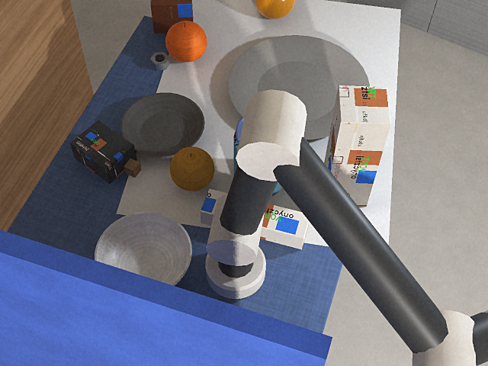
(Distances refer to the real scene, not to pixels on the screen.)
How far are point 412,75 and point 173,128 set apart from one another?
1.323 metres

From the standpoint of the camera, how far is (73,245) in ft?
3.496

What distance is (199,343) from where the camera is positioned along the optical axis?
0.601 meters

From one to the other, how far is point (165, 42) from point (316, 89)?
320 mm

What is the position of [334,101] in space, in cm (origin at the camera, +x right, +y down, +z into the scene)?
(16.7, -15.2, 124.3)

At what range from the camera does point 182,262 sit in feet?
3.378

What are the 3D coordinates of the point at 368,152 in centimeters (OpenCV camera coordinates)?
(18.5, -4.5, 99.6)

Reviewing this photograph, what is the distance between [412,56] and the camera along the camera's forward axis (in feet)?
7.682

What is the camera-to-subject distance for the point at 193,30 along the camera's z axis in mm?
1250

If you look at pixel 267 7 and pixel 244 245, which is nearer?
pixel 244 245

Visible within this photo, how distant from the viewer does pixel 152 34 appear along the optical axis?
1.345m

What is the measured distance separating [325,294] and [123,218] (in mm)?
333

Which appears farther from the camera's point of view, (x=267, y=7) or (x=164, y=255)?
(x=267, y=7)

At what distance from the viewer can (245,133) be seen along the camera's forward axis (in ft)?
2.398

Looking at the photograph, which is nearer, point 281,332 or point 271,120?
point 281,332

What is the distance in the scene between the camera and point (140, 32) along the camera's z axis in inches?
53.09

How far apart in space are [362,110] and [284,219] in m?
0.217
